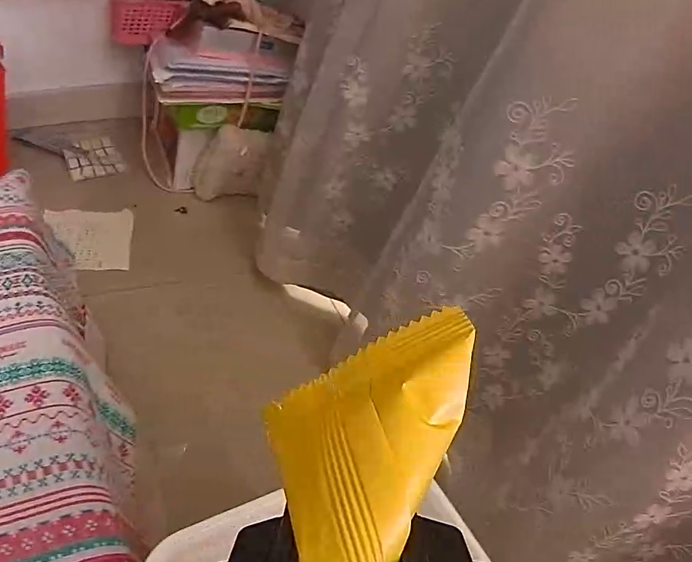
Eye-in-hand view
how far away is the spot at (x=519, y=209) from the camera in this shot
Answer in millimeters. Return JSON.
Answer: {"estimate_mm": 408}
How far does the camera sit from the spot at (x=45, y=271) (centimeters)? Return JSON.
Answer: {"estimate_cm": 36.2}
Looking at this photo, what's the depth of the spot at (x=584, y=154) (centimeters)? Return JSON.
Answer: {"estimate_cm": 36.2}
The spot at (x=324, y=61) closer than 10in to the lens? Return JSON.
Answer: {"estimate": false}
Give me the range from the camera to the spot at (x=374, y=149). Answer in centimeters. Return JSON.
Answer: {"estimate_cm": 60.8}
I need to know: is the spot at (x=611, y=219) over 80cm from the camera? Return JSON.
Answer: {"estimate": false}
